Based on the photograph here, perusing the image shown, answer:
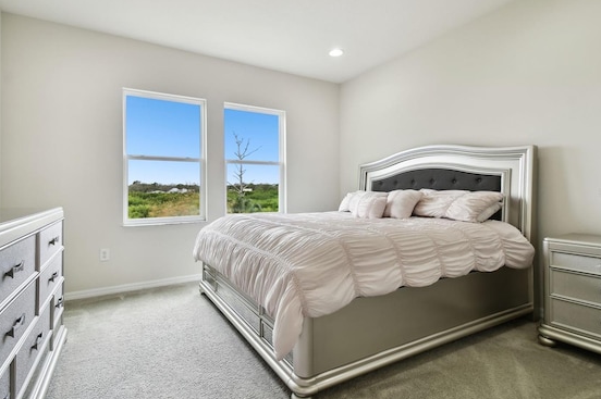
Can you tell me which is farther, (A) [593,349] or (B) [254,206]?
(B) [254,206]

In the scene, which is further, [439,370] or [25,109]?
[25,109]

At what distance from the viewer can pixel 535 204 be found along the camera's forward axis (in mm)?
2563

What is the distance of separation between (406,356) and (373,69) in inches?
136

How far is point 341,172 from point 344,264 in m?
3.21

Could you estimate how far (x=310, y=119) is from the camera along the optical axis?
14.6 ft

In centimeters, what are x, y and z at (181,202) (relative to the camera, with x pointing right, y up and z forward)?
(-139, -4, 360)

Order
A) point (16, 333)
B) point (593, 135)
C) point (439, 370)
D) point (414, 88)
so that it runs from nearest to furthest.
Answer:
point (16, 333) < point (439, 370) < point (593, 135) < point (414, 88)

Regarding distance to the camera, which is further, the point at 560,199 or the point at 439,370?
the point at 560,199

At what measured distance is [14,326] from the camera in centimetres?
115

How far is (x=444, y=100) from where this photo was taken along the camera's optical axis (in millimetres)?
3277

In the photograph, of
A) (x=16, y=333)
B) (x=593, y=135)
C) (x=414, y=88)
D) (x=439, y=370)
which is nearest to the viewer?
(x=16, y=333)

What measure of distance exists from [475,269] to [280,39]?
279 centimetres

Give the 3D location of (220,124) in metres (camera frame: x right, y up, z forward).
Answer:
(-0.96, 0.90, 3.70)

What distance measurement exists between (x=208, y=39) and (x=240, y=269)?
2527 mm

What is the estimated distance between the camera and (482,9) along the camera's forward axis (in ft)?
9.26

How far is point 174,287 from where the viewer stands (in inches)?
130

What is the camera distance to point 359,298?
1.71 metres

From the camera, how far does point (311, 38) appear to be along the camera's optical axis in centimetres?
325

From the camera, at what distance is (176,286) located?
3350mm

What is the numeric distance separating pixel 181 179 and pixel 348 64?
2.52 meters

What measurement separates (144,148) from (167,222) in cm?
86

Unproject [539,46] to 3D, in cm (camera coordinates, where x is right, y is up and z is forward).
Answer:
(193, 125, 258)
